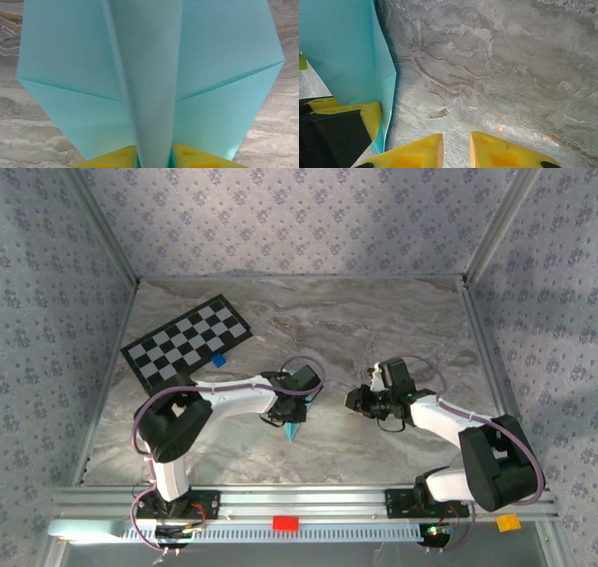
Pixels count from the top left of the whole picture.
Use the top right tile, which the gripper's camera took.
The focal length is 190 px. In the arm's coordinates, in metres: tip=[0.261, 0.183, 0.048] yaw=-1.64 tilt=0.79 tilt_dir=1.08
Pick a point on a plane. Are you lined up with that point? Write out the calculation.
Plane: at (346, 39)
Where the gripper would land if lowered straight down: (494, 120)
Gap right in the picture: about -0.148 m
Gap up in the picture: about 0.052 m
Picture right, in the arm's axes = (cos(yaw), sin(yaw)) = (cos(-1.64), sin(-1.64)) = (-0.069, -0.998)
Picture up, in the arm's axes = (-sin(yaw), cos(yaw)) = (0.998, -0.069)
Move = gap right * picture right + gap up * picture up = -0.148 * (-0.069, -0.998) + 0.052 * (0.998, -0.069) = (0.062, 0.144) m
Goal = tip + move = (0.261, 0.183) + (0.062, 0.144) = (0.323, 0.327) m
Length of the move = sqrt(0.062^2 + 0.144^2) = 0.157 m
Lined up (within 0.02 m)? 0.157 >= 0.02, so no
